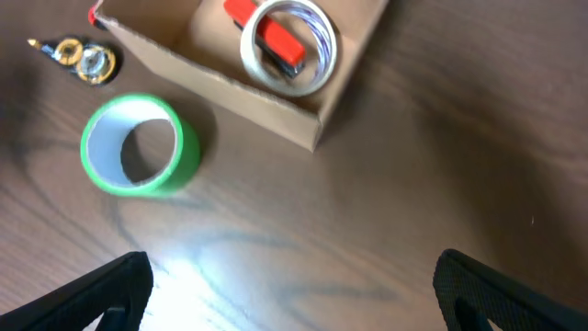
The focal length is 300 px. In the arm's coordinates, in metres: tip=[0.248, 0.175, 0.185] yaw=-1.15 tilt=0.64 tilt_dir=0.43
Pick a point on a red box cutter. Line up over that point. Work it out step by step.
Red box cutter: pixel (280, 40)
Going straight down, the gripper lands at: (294, 242)
Error right in the picture ~ -0.012 m
Error up in the picture ~ 0.183 m
Picture right, in the arm's axes = (cos(yaw), sin(yaw)) = (cos(-1.15), sin(-1.15)) = (0.408, -0.913)
Picture up, in the arm's axes = (-sin(yaw), cos(yaw)) = (0.913, 0.408)
Move = error right * picture right + error up * picture up = -0.012 * (0.408, -0.913) + 0.183 * (0.913, 0.408) = (0.162, 0.086) m
Target = tip + move = (0.248, 0.175) + (0.162, 0.086) = (0.410, 0.261) m
Distance to move = sqrt(0.162**2 + 0.086**2) = 0.183 m
Lined up before moving (within 0.02 m)? 0.183 >= 0.02, so no
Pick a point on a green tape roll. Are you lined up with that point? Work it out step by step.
Green tape roll: pixel (133, 108)
Going straight down, the gripper lands at: (294, 242)
Error right in the picture ~ -0.148 m
Error up in the picture ~ 0.120 m
Picture right, in the arm's axes = (cos(yaw), sin(yaw)) = (cos(-1.15), sin(-1.15)) = (0.408, -0.913)
Picture up, in the arm's axes = (-sin(yaw), cos(yaw)) = (0.913, 0.408)
Move = error right * picture right + error up * picture up = -0.148 * (0.408, -0.913) + 0.120 * (0.913, 0.408) = (0.049, 0.184) m
Target = tip + move = (0.248, 0.175) + (0.049, 0.184) = (0.297, 0.359) m
Distance to move = sqrt(0.049**2 + 0.184**2) = 0.190 m
Lined up (within 0.02 m)? 0.190 >= 0.02, so no
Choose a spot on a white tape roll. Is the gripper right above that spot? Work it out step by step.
White tape roll: pixel (313, 19)
Going straight down, the gripper lands at: (294, 242)
Error right in the picture ~ 0.018 m
Error up in the picture ~ 0.208 m
Picture right, in the arm's axes = (cos(yaw), sin(yaw)) = (cos(-1.15), sin(-1.15)) = (0.408, -0.913)
Picture up, in the arm's axes = (-sin(yaw), cos(yaw)) = (0.913, 0.408)
Move = error right * picture right + error up * picture up = 0.018 * (0.408, -0.913) + 0.208 * (0.913, 0.408) = (0.197, 0.068) m
Target = tip + move = (0.248, 0.175) + (0.197, 0.068) = (0.445, 0.243) m
Distance to move = sqrt(0.197**2 + 0.068**2) = 0.208 m
Lined up (within 0.02 m)? 0.208 >= 0.02, so no
